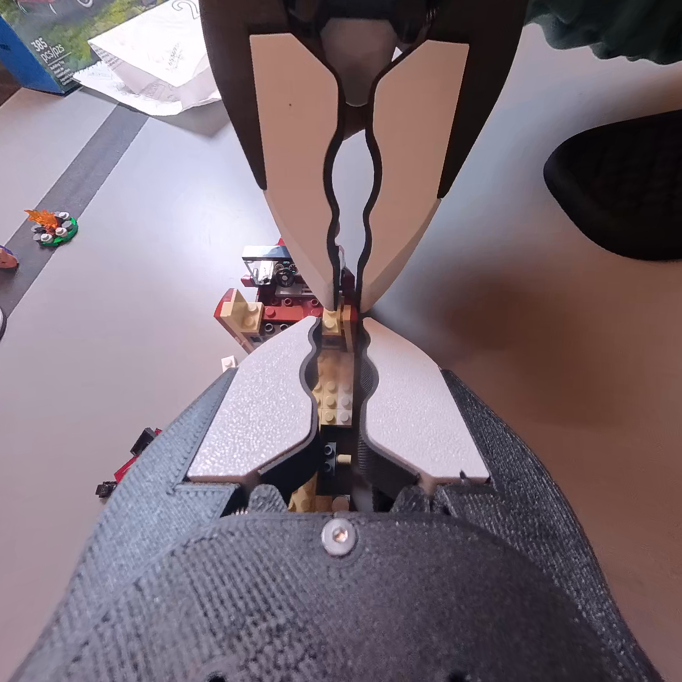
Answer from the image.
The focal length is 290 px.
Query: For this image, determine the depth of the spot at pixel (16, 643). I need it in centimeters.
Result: I'd estimate 13.3 centimeters.
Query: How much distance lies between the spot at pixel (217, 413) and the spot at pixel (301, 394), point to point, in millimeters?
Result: Around 23 millimeters, point to point.
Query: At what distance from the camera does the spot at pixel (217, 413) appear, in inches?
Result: Approximately 3.1 inches.
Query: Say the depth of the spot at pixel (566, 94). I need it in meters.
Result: Approximately 0.281 meters.
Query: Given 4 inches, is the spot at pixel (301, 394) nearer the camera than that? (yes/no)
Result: yes
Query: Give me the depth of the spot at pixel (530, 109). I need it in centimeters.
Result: 27.5 centimeters, roughly.
